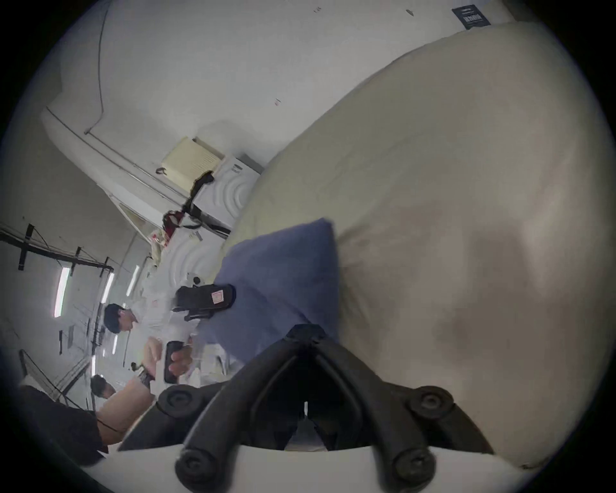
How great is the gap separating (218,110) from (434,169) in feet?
5.142

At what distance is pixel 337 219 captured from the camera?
24.1 cm

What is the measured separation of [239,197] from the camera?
1298 millimetres

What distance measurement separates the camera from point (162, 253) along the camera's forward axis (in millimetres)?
909

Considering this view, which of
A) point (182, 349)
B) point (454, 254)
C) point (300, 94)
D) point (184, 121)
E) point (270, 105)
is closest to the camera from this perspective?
point (454, 254)

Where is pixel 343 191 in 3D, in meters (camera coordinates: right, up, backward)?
(0.052, 0.083, -0.262)

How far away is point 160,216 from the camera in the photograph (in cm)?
162.5

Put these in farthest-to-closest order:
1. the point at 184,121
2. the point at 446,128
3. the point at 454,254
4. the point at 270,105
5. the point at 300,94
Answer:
the point at 184,121, the point at 270,105, the point at 300,94, the point at 446,128, the point at 454,254

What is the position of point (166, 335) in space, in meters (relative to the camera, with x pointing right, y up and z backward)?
(-0.238, -0.149, -0.220)

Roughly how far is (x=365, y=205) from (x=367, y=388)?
7.60 inches

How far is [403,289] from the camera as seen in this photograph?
0.425 ft

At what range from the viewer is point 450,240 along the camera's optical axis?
0.113 meters

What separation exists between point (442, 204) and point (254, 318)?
0.730 ft

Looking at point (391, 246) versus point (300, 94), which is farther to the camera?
point (300, 94)

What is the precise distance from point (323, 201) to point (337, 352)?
25.4cm

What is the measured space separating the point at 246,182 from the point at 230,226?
0.395 meters

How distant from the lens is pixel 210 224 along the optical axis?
1.177 meters

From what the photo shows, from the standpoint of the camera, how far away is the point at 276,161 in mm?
1092

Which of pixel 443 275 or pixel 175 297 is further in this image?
pixel 175 297

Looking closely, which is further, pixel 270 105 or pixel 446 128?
pixel 270 105

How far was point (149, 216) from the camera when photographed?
174.0cm

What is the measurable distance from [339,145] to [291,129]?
96.8cm

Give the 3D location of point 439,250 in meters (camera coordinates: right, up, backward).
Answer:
(0.101, -0.003, -0.118)
